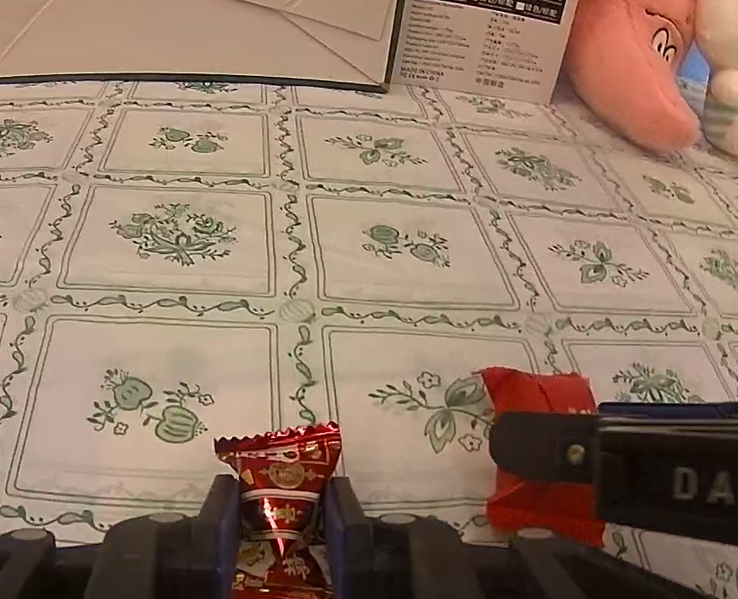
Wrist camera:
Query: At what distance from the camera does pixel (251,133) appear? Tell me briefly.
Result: I'd estimate 33.3 centimetres.
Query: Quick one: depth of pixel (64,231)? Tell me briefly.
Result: 24.5 centimetres, roughly.
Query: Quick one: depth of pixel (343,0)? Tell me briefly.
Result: The depth is 36.0 centimetres.
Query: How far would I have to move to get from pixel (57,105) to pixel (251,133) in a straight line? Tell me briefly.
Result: Best guess: 12.1 centimetres.
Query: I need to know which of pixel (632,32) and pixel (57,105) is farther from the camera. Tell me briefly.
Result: Pixel (632,32) is deeper.
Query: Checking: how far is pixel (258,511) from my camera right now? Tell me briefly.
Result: 14.4 centimetres from the camera.
